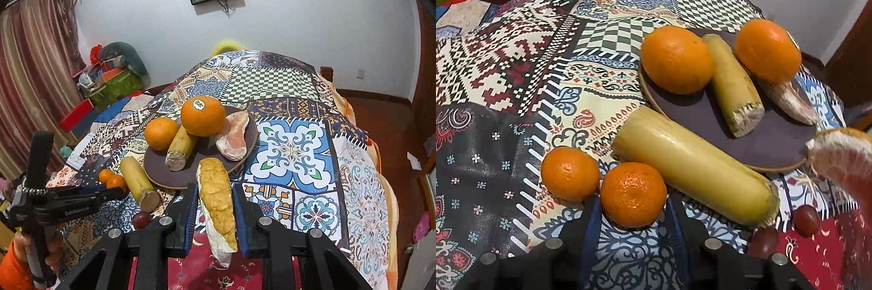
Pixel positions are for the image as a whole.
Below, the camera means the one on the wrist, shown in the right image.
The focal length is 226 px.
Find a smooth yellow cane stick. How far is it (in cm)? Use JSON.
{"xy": [694, 170], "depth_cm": 12.3}
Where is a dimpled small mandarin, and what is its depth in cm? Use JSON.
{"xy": [633, 194], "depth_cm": 11.1}
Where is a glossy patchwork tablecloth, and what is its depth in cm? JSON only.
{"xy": [463, 143], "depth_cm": 12.0}
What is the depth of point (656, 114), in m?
0.135
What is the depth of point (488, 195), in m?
0.111
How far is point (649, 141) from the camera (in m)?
0.127
